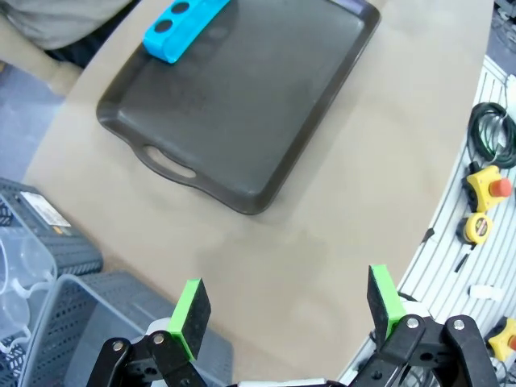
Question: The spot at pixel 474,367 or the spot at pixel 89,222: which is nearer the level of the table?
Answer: It's the spot at pixel 89,222.

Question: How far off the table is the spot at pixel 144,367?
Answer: It's 29 cm up.

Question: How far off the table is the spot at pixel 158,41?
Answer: It's 6 cm up.

